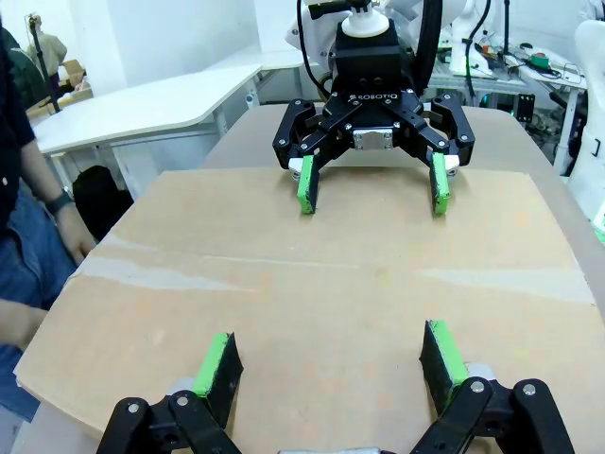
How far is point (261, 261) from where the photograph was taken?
20.5cm

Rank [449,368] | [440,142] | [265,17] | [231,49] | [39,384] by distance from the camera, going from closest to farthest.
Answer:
[449,368] < [39,384] < [440,142] < [265,17] < [231,49]

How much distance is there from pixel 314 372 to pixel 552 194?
432 millimetres

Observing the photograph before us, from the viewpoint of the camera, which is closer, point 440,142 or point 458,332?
point 458,332

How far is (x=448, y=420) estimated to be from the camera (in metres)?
0.08

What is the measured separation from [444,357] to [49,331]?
22.4 cm

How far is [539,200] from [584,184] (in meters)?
0.45

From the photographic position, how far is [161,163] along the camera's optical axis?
1.69 meters

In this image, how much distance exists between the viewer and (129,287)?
197 millimetres

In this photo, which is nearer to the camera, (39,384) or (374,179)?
(39,384)

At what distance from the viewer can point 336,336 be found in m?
0.16

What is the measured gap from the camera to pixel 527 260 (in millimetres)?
177

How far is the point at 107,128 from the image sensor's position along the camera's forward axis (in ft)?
2.75

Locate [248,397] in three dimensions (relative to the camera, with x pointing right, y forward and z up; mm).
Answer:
(-27, 141, -69)

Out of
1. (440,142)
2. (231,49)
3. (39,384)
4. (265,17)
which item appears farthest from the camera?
(231,49)

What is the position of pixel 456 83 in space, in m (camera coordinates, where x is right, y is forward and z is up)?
(0.641, 1.289, 0.701)

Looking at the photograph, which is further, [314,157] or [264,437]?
[314,157]

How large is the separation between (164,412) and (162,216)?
193 millimetres

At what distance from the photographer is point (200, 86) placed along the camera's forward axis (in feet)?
3.26

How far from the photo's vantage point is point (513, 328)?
0.15 metres

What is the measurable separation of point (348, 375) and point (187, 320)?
0.296 ft

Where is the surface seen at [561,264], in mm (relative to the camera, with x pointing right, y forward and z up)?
(154, 169, -12)

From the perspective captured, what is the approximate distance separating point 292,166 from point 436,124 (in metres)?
0.12
